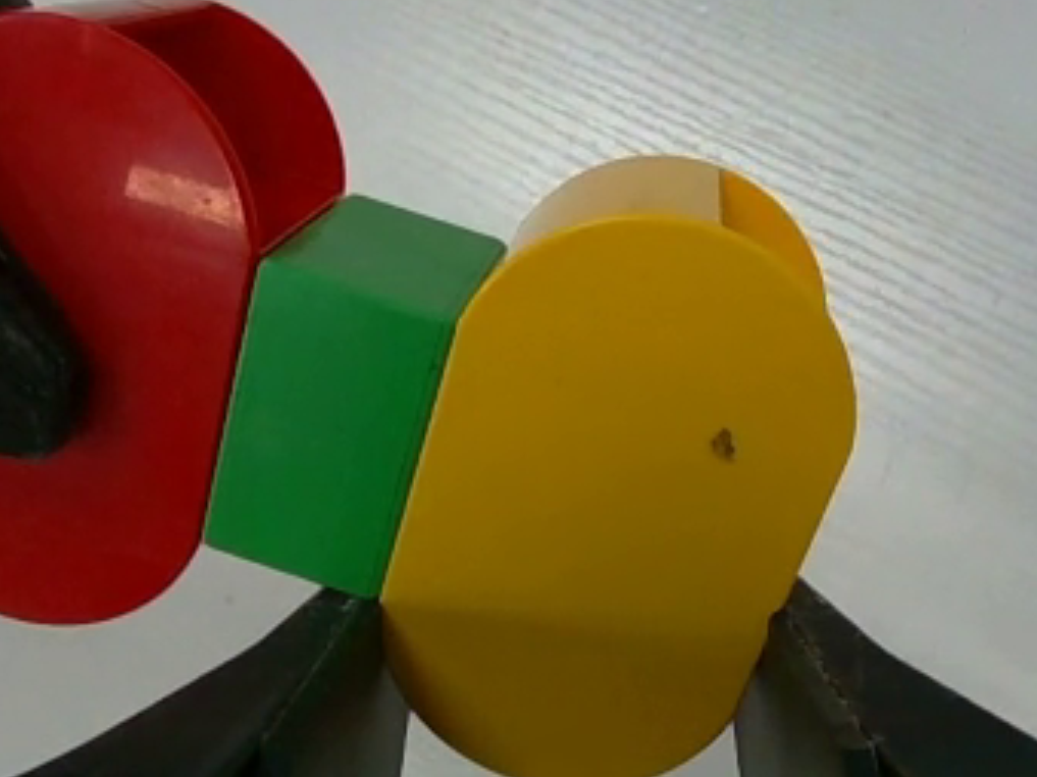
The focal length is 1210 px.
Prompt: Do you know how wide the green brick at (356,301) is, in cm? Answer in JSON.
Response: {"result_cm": 1.9}

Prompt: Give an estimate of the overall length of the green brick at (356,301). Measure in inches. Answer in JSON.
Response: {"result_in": 1.7}

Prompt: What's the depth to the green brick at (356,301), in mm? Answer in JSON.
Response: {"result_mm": 112}

